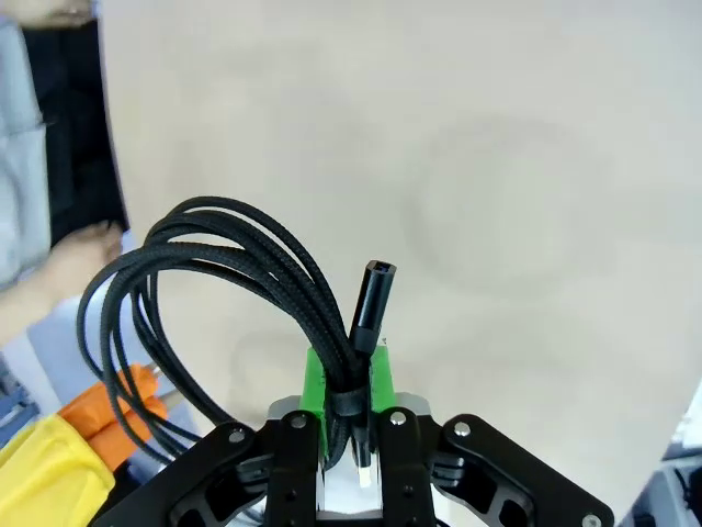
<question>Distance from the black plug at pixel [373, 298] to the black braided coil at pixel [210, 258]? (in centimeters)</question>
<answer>Close to 5.4 centimeters.</answer>
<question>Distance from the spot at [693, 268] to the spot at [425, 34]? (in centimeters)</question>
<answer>Close to 28.3 centimeters.</answer>
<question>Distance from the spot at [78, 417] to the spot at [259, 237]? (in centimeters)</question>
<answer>Close to 146.6 centimeters.</answer>
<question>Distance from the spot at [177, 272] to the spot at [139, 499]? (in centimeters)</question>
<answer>Close to 34.6 centimeters.</answer>
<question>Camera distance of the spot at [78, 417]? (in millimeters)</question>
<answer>Around 1112 millimeters.</answer>
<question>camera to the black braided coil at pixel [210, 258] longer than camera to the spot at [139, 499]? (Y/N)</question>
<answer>Y</answer>
